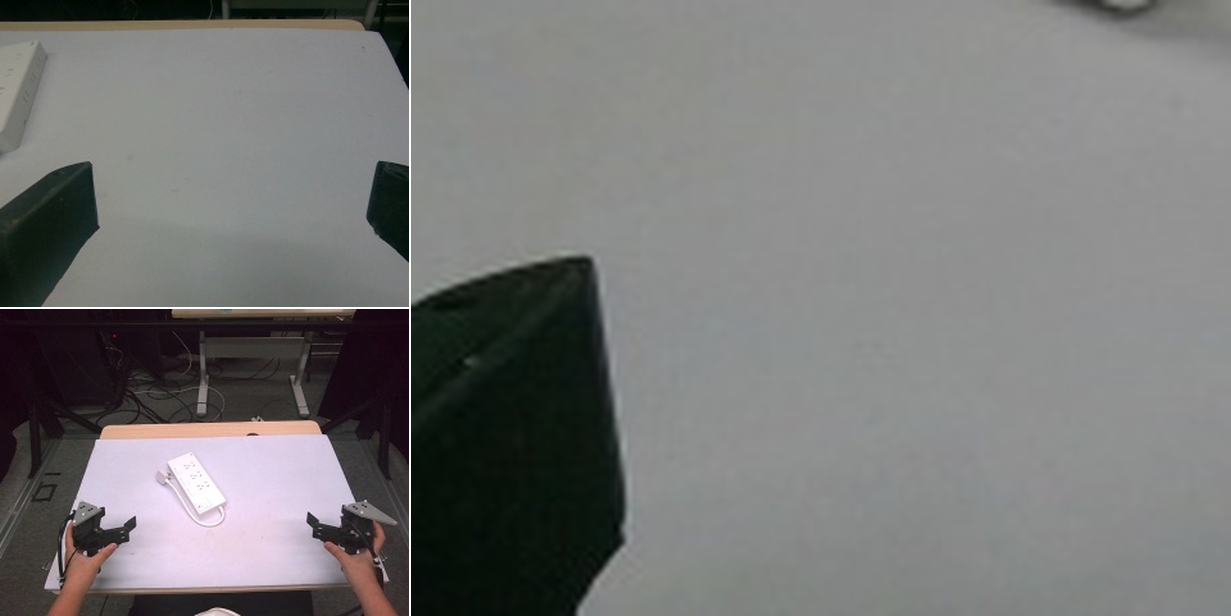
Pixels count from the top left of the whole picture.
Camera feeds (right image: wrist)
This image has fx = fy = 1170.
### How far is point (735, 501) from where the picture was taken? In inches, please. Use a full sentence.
Measured from the camera, point (735, 501) is 7.3 inches away.

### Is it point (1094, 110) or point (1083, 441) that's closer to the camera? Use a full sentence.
Of point (1094, 110) and point (1083, 441), the one in front from the camera's view is point (1083, 441).

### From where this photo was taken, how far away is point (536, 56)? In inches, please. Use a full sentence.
The depth of point (536, 56) is 10.0 inches.

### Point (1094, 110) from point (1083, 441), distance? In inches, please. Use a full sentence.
Point (1083, 441) lies at a distance from point (1094, 110) of about 3.4 inches.

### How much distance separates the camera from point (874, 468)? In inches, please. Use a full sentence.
Point (874, 468) appears at a camera distance of 7.4 inches.

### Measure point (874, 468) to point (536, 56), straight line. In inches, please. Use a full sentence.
The 3D distance between point (874, 468) and point (536, 56) comes to 4.8 inches.

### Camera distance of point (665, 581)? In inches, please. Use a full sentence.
The depth of point (665, 581) is 7.0 inches.

